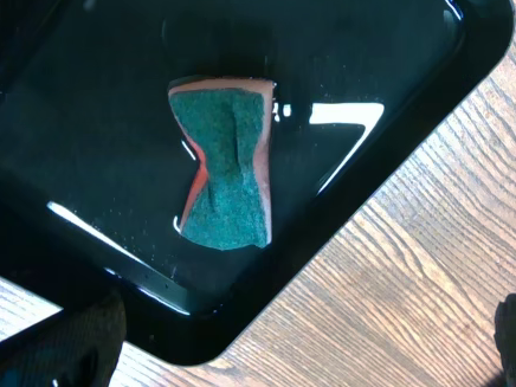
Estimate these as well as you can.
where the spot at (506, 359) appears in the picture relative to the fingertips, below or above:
below
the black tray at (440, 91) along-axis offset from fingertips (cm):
14.4
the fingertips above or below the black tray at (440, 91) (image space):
below
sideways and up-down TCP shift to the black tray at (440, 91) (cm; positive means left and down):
(-7.3, -1.9)
